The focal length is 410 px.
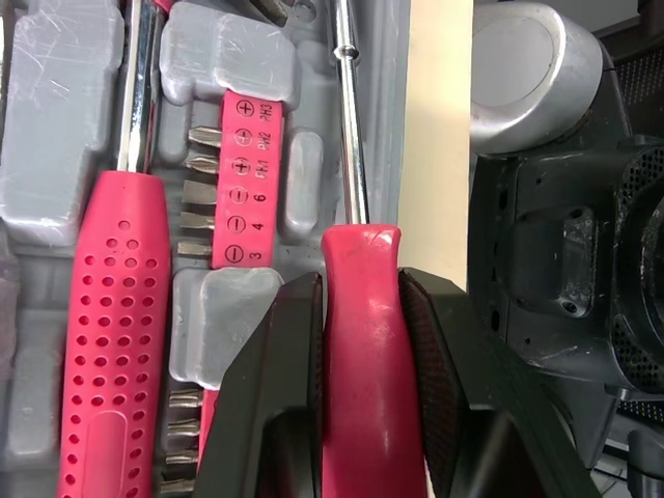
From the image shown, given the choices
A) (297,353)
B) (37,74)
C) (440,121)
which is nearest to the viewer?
(297,353)

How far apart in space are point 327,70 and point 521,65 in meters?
0.174

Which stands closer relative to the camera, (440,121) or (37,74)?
(37,74)

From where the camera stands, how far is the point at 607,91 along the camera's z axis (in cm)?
23.4

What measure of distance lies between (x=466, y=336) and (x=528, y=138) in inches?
8.53

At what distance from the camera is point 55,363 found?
96 mm

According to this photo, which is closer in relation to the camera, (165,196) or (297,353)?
(297,353)

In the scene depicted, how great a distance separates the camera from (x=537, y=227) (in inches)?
8.42

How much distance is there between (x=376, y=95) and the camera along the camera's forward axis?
11.8 centimetres

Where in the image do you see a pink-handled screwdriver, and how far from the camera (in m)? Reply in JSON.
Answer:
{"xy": [360, 250], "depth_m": 0.091}

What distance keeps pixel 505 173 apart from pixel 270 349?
0.231 meters

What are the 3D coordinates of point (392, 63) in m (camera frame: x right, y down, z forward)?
(0.018, -0.055, 0.120)

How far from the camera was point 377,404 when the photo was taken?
7.6 centimetres

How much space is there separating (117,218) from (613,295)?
202 millimetres

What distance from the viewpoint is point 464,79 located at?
0.629 feet

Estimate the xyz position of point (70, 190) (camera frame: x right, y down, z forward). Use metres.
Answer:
(-0.061, -0.014, 0.094)

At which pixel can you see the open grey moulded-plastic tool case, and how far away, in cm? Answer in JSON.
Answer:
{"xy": [48, 145], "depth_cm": 9.2}

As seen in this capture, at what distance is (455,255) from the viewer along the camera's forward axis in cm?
18.5

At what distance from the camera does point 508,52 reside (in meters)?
0.245
